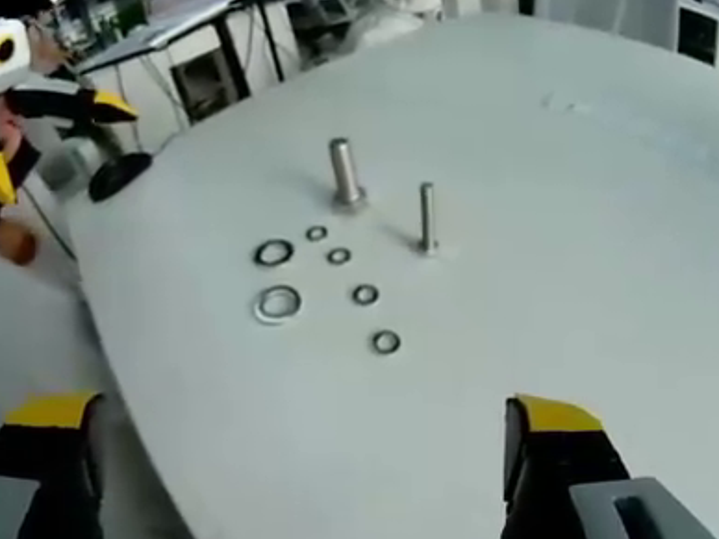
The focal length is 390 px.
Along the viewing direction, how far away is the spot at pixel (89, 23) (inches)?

About 108.0 inches.

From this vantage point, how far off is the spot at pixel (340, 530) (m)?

About 0.171 metres.

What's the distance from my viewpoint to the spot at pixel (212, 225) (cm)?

About 37.1 centimetres.

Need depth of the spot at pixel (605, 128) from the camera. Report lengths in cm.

About 40.3 centimetres.

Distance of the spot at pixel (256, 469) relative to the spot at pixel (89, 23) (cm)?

About 452.0 centimetres.

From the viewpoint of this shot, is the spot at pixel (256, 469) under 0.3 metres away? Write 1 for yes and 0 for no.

1

